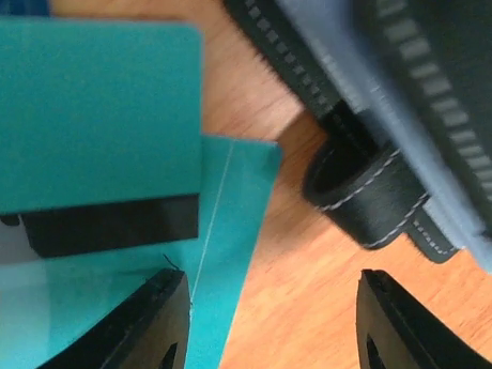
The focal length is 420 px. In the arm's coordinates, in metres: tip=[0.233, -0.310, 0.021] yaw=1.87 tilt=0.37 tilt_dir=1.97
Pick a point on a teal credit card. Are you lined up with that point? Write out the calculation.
Teal credit card: at (63, 118)
Going straight down, the gripper lands at: (257, 262)
Gap right in the image ~ -0.037 m
Gap up in the image ~ 0.044 m
Image right, in the arm's axes = (cos(yaw), sin(yaw)) = (cos(1.87), sin(1.87)) = (-0.295, 0.956)
Image up, in the arm's axes = (-sin(yaw), cos(yaw)) = (-0.956, -0.295)
Move = gap right * image right + gap up * image up = -0.037 * (-0.295, 0.956) + 0.044 * (-0.956, -0.295) = (-0.031, -0.048) m
New position = tip + move = (0.233, -0.310) + (-0.031, -0.048) = (0.202, -0.358) m
Length of the move = sqrt((-0.031)**2 + (-0.048)**2) = 0.057 m
Lined up (within 0.02 m)? 0.057 >= 0.02, so no
